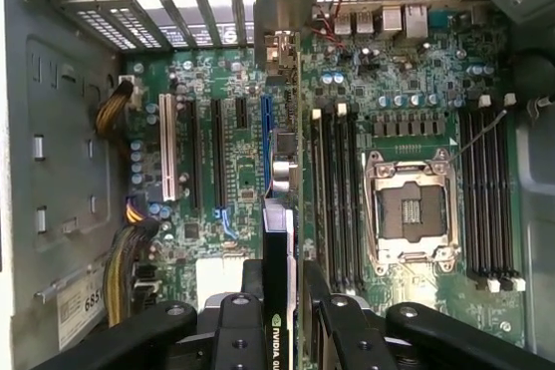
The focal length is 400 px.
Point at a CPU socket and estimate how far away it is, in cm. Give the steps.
Location: (411, 194)
Edge pixels: (409, 162), (414, 261)
Span in the image = √((414 - 409)² + (261 - 162)²) = 99 px
Real span ≈ 8.1 cm
Distance from the camera = focal length · real span / span in the image = 400 · 8.1 / 99 = 32.7 cm
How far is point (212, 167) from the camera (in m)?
0.325
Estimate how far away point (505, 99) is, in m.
0.310
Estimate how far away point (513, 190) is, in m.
0.322
